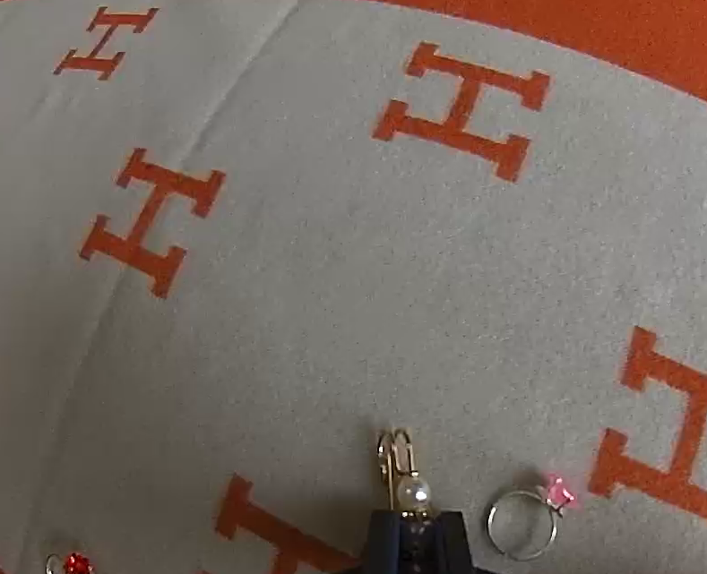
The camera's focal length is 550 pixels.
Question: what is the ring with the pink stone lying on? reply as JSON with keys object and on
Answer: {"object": "ring", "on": "grey cloth"}

Question: Does the gold pearl brooch pin at (x=407, y=475) sit beyond the 8 cm mark from the camera?
Answer: Yes.

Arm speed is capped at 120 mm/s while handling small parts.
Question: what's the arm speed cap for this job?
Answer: The arm speed cap is 120 mm/s.

Question: need distance the gold pearl brooch pin at (x=407, y=475) to pixel (x=288, y=74)
Answer: 13.7 cm.

Question: Let me know the depth of the pink stone at (x=526, y=518).
Answer: 11.7 cm.

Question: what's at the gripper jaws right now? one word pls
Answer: Jewelry

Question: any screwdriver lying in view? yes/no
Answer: No, no screwdriver visible.

